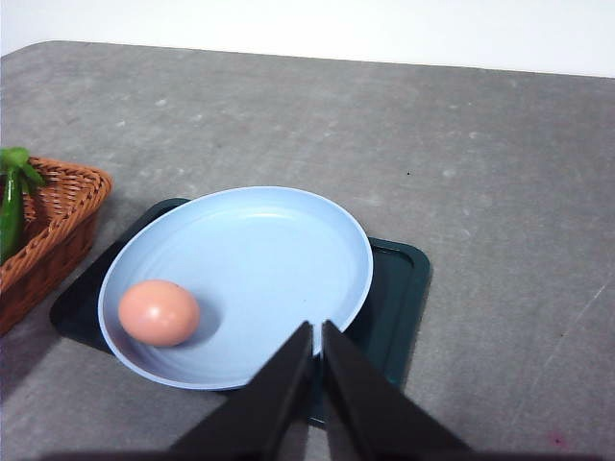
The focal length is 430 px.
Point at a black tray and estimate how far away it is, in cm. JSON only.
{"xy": [382, 330], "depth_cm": 30.8}
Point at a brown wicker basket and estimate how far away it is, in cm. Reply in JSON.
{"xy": [56, 256], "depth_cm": 34.3}
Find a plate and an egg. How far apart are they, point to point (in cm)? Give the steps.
Plate: pixel (270, 258), depth ≈ 36.1 cm
Egg: pixel (159, 312), depth ≈ 27.9 cm
Offset in the image plane ≈ 6.9 cm
Depth offset = 36.1 − 27.9 = 8.2 cm
Distance = √(offset in the image plane² + depth offset²) = √(6.9² + 8.2²) = 10.7 cm
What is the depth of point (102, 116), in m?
0.601
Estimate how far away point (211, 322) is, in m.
0.318
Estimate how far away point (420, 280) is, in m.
0.337
